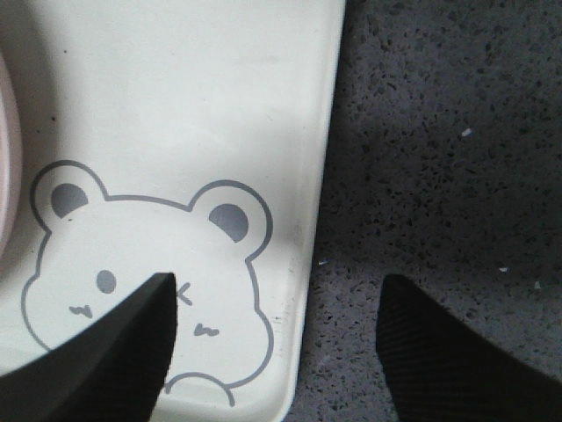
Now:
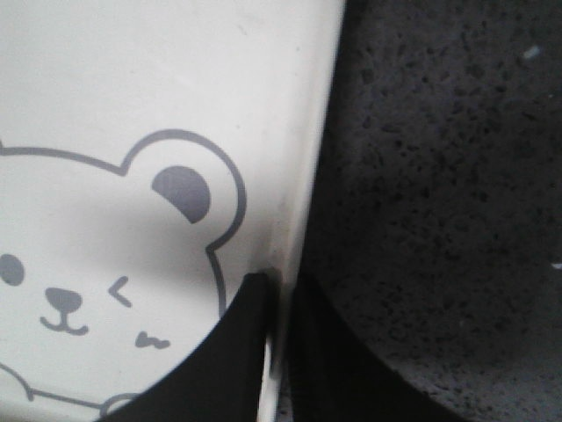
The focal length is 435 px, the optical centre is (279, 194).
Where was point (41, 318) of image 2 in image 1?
hidden
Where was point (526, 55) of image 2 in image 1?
[463, 134]
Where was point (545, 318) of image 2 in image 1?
[501, 308]
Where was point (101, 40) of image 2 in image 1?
[195, 132]
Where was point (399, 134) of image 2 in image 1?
[389, 184]
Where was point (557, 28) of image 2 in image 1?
[481, 117]
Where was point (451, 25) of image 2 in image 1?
[416, 117]
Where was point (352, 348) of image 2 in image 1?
on the gripper
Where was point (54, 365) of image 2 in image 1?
hidden
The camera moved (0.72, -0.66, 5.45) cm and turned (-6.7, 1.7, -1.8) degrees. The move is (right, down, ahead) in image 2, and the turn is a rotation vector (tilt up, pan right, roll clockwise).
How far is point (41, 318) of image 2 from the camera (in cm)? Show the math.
Same point in image 1: hidden, so can't triangulate
Estimated depth ≈ 12.9 cm
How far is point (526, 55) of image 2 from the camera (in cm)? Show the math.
Same point in image 1: (463, 134)
Lens distortion: small
With the camera's turn undone = (463, 134) rotated by (6.7, -1.7, 1.8) degrees = (454, 88)
Parallax in x = 454 - 526 = -72 px
Pixels from centre = 454 - 279 = 175 px
Depth = (focal length · move right - pixels from centre · move ahead) / parallax = (435 · 0.72 - 175 · 5.45) / (-72) = (313.2 - 953.75) / (-72) = -640.55 / (-72) = 8.9 cm
